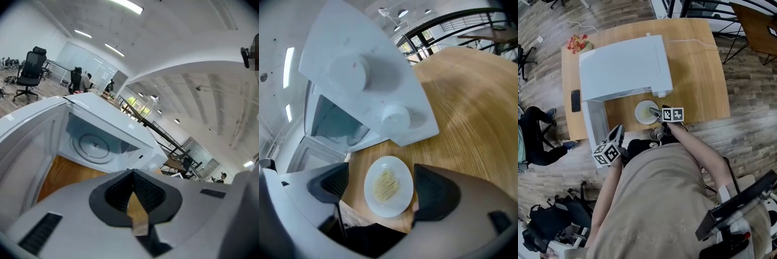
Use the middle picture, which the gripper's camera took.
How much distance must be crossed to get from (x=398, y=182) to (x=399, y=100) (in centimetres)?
17.2

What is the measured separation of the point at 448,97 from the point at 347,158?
504mm

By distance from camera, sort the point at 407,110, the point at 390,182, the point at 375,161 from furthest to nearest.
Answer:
the point at 375,161 → the point at 390,182 → the point at 407,110

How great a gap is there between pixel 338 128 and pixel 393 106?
42.7 cm

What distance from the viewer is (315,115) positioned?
6.14 inches

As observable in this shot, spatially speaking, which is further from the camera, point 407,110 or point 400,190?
point 400,190

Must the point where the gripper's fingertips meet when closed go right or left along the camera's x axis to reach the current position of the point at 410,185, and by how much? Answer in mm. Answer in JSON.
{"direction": "right", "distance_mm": 66}

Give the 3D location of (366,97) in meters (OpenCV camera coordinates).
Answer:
(-0.026, -0.040, 0.087)

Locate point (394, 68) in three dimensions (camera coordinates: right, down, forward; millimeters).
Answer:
(7, -61, 64)

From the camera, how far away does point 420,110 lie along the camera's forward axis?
10.3 centimetres

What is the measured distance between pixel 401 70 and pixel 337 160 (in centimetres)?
43.5

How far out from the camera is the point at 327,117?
348mm

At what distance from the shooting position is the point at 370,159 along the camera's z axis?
26.4cm

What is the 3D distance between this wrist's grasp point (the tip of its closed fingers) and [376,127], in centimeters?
6.2

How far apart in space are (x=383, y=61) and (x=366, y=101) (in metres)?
0.051

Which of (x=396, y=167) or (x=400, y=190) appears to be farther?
(x=396, y=167)

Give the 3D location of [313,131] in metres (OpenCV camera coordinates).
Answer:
(-0.318, 0.009, 0.237)

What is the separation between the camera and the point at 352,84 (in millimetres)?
61

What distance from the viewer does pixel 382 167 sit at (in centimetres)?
20.9

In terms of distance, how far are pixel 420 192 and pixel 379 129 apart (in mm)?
110

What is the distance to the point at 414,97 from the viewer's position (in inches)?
3.49

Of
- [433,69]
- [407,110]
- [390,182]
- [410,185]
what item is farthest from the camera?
[433,69]

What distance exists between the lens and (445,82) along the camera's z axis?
0.213m

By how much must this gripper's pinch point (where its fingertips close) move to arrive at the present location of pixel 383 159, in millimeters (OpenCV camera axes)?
(4, 37, 109)

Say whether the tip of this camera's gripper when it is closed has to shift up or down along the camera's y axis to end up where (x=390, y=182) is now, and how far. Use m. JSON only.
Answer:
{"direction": "down", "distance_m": 0.081}

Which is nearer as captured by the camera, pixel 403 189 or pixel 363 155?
pixel 403 189

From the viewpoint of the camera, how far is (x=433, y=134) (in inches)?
5.89
